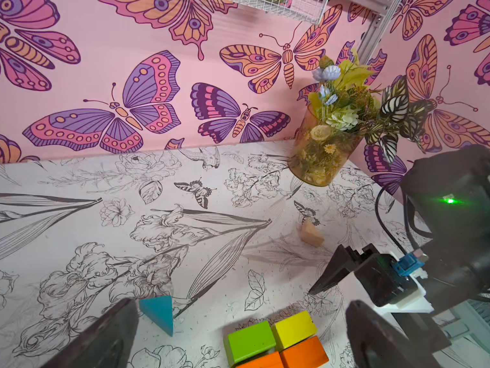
Which of the indicator light at (449, 200) or the loose teal wedge at (157, 312) would a wiper moving upward from the image's bottom border reach sooner?
Answer: the loose teal wedge
Placing a thin print of this photo face down on a lightbox and looking down through the paper, which side would the indicator light at (449, 200) appear on: left or right?
Answer: left
In a Cartesian frame with y pointing up over the image, would subtracting the y of the indicator light at (449, 200) from the y of the loose teal wedge at (157, 312) give a positive or negative number?
Answer: negative
If the loose teal wedge at (157, 312)'s image x-coordinate (increasing rightward) were mistakenly reported using the indicator light at (449, 200)'s, would the value be too small or too large?
Answer: too large
